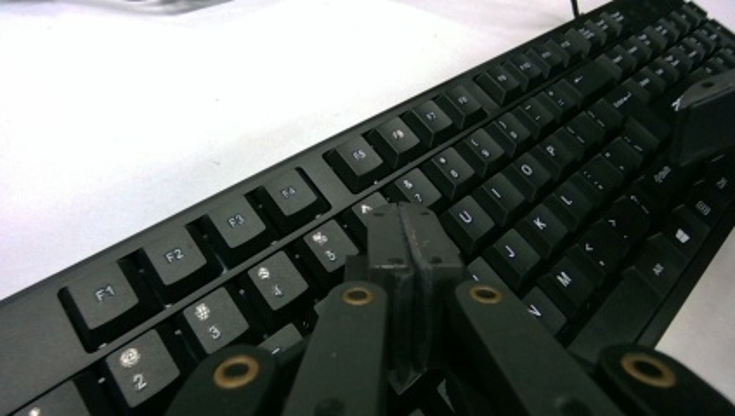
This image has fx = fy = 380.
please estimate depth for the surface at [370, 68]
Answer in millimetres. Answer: 192
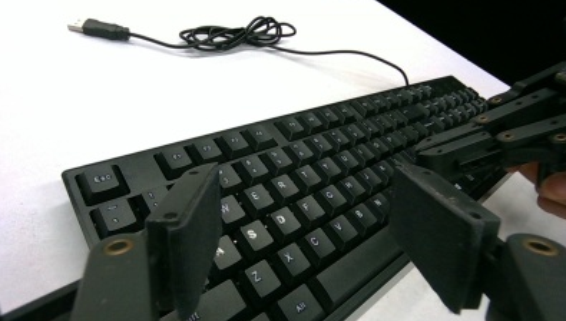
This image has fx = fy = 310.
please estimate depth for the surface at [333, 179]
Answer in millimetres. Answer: 200
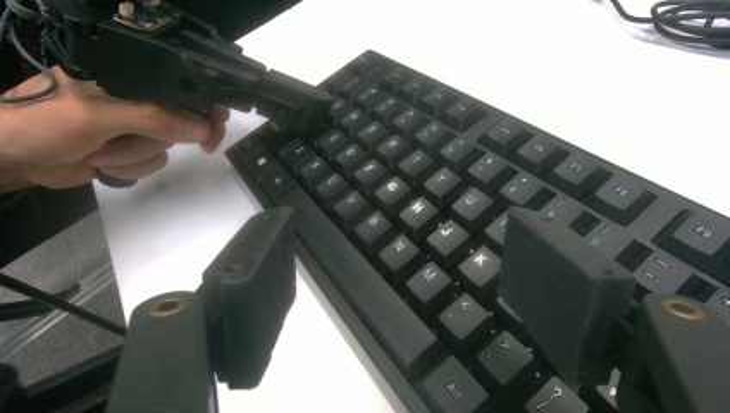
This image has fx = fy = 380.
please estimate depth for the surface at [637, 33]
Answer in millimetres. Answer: 232
